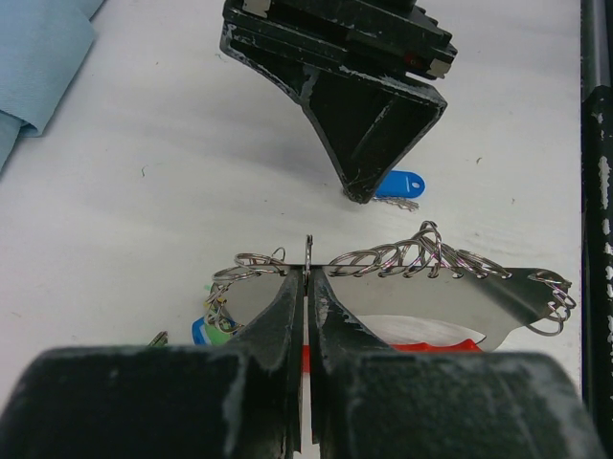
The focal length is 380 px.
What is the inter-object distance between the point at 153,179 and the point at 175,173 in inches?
0.64

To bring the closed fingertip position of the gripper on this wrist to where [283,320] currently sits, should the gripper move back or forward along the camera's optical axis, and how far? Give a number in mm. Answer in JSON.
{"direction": "back", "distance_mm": 57}

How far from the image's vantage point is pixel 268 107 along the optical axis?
11.97 inches

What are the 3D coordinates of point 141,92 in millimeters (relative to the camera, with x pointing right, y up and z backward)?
(-147, 118, -319)

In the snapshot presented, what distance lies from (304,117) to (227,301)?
6.85 inches

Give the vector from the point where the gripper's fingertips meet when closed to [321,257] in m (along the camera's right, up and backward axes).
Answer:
(0.008, 0.001, -0.089)

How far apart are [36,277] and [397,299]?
0.227 metres

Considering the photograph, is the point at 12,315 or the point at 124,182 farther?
the point at 124,182

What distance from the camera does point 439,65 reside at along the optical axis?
153 millimetres

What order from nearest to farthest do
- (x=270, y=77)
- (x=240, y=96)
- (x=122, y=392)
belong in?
(x=122, y=392)
(x=270, y=77)
(x=240, y=96)

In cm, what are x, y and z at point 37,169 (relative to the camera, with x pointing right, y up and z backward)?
(-20.9, 4.5, -28.1)

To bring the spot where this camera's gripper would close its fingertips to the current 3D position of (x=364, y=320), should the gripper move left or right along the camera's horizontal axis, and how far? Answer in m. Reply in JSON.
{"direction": "right", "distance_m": 0.033}

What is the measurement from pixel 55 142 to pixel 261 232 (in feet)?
0.624

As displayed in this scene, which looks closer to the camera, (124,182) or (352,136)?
(352,136)

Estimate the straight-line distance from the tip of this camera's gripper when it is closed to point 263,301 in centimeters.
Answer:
3.8

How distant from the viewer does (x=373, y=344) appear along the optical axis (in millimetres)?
75

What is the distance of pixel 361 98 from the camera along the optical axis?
0.169m

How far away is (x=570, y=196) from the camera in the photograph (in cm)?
25.5

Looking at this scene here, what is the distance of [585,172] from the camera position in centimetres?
26.5

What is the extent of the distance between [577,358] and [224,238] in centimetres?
21.9

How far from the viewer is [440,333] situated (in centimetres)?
21.2

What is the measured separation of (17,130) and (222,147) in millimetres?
160

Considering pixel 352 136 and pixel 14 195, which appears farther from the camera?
pixel 14 195

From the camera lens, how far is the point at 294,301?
0.349 feet

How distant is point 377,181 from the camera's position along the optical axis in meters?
0.209

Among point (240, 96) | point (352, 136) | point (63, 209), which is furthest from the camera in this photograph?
point (240, 96)

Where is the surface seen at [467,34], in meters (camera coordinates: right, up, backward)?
(0.144, 0.179, -0.342)
